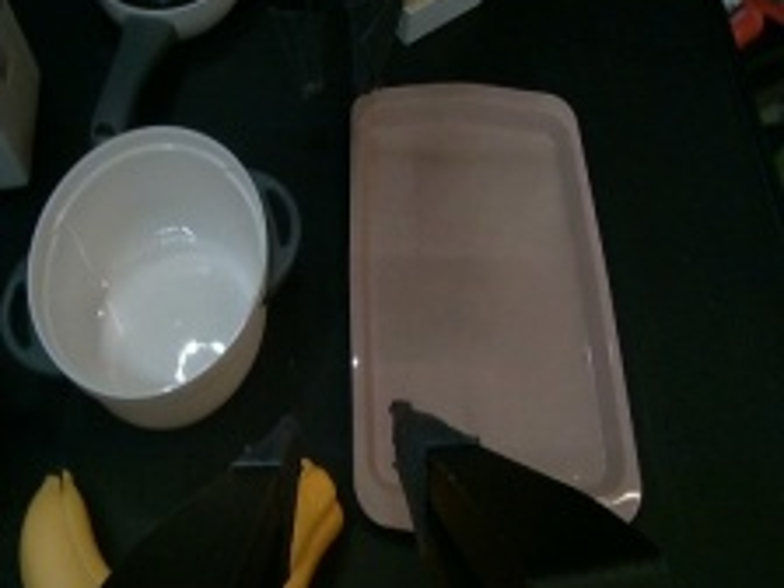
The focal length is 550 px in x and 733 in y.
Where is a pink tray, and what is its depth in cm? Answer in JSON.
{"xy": [481, 295], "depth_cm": 33.2}
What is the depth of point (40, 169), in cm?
35.7
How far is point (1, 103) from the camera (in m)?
0.32
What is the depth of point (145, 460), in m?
0.30
